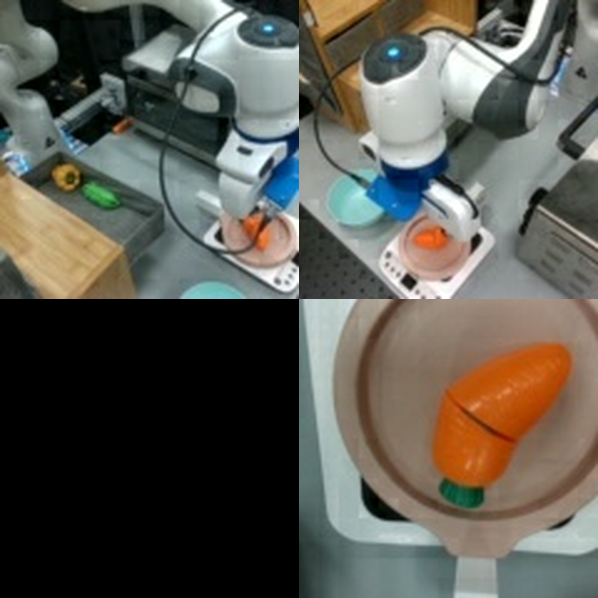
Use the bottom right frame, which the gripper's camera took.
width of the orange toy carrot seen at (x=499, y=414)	0.03 m
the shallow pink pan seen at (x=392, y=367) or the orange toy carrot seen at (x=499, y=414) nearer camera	the orange toy carrot
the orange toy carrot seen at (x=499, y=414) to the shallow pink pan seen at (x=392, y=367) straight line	0.06 m
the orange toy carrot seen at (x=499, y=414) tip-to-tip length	0.06 m
